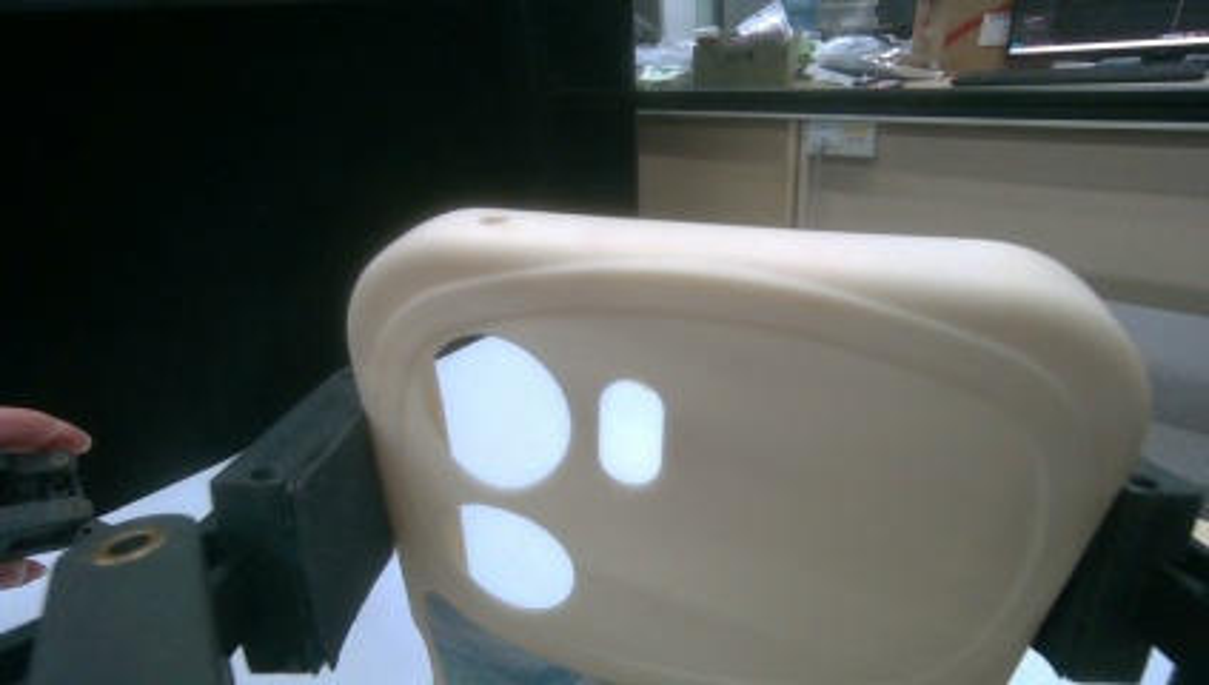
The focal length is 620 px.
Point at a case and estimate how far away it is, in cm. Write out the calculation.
Location: (742, 458)
Edges: (375, 434), (1120, 482)
Apparent span = sqrt((1120 - 375)**2 + (482 - 434)**2) = 747 px
Actual span ~ 8.3 cm
Depth = focal length * actual span / apparent span = 620 * 8.3 / 747 = 6.9 cm
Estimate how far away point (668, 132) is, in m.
1.906
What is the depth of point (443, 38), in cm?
129.7
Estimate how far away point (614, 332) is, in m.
0.067
